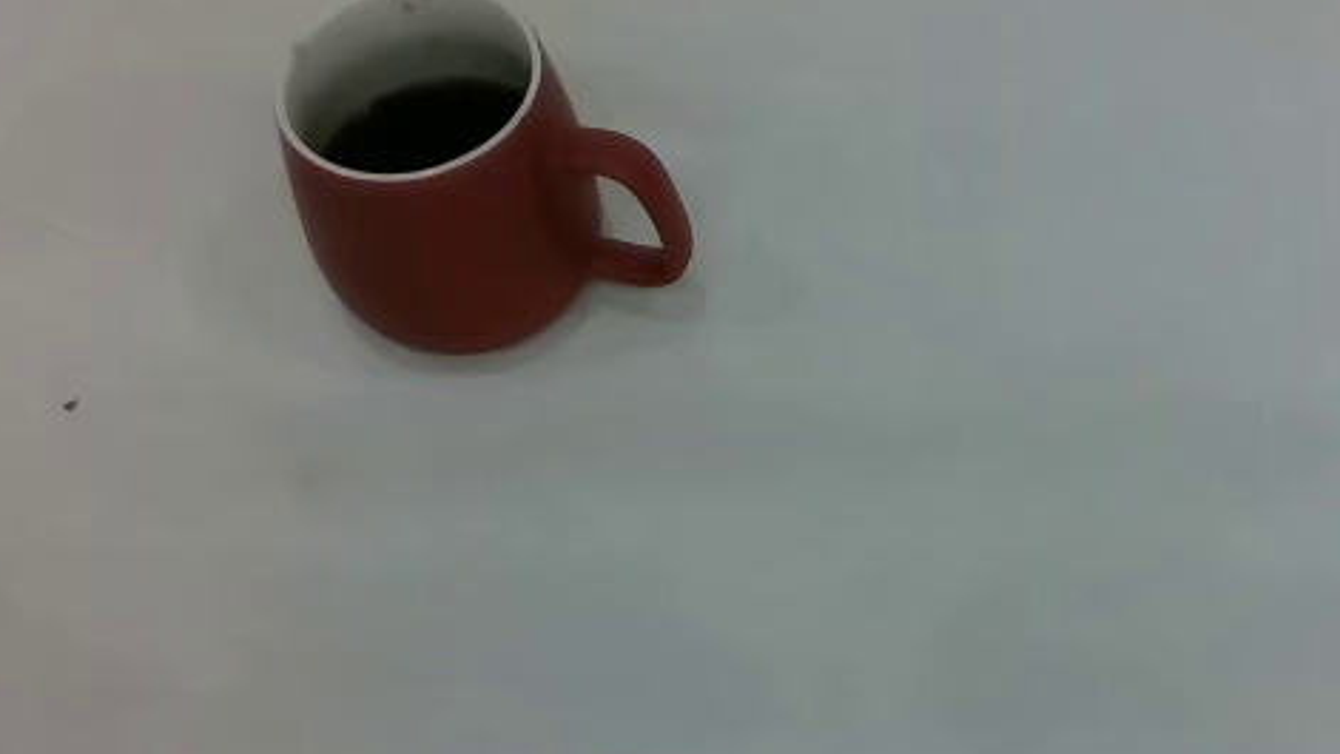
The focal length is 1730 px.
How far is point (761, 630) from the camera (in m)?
0.525
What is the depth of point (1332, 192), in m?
0.602
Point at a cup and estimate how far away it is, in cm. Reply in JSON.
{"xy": [453, 203], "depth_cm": 51.3}
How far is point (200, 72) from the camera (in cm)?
63.4
